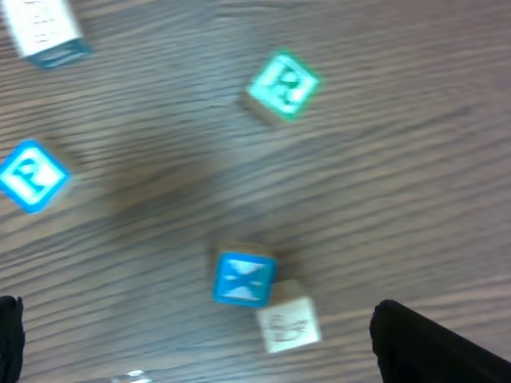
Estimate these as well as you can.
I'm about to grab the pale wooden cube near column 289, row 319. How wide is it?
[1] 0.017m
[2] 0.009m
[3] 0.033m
3

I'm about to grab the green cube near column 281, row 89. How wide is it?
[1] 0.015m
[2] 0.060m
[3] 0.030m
3

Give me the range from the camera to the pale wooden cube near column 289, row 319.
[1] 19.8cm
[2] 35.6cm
1

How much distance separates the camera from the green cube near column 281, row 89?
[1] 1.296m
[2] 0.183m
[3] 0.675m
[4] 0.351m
2

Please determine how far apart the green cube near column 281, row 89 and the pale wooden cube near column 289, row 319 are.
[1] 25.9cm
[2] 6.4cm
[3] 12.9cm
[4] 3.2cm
3

